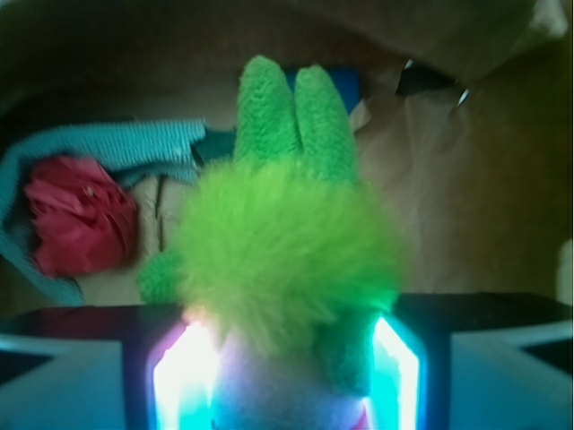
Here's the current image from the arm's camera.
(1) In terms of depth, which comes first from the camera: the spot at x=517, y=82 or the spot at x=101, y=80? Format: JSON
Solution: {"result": "spot at x=517, y=82"}
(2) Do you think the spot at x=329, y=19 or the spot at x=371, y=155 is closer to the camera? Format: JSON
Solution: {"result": "spot at x=329, y=19"}
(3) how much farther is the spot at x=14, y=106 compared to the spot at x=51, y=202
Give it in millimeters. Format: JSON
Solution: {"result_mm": 25}
